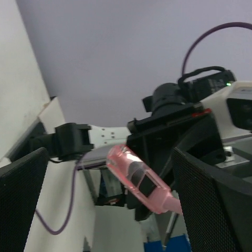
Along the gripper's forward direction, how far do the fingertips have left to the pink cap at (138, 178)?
1.1 centimetres.

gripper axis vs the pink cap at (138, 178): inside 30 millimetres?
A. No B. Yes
A. No

